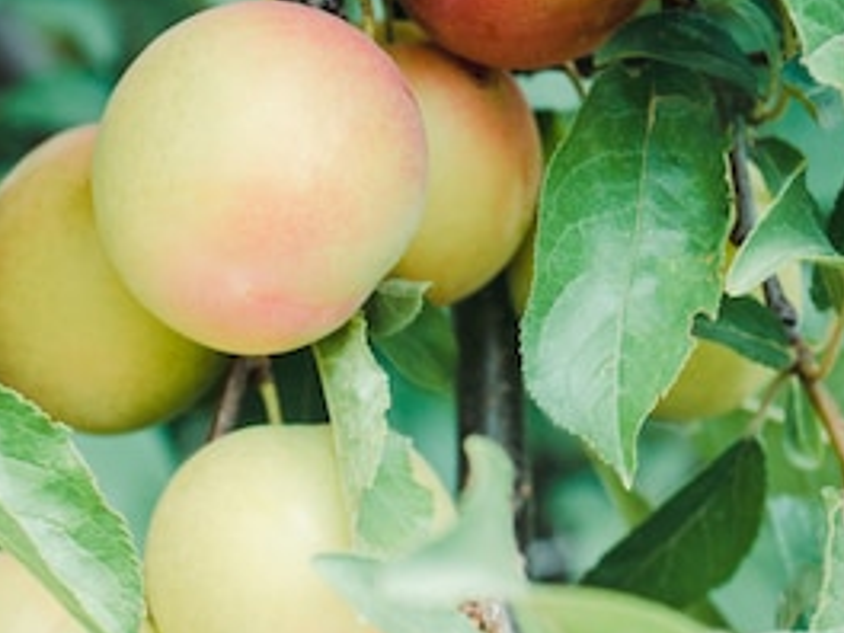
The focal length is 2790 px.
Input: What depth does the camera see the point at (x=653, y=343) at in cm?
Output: ~34.4 cm.
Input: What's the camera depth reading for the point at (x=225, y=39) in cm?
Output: ~34.0 cm.
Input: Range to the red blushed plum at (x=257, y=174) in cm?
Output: ~33.4 cm.
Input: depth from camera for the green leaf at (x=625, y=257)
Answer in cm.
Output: ~35.1 cm.
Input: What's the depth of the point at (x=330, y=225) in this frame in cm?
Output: ~33.6 cm.
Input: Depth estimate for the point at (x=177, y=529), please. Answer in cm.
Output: ~34.8 cm.
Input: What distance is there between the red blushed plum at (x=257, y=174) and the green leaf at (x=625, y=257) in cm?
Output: ~5.0 cm.
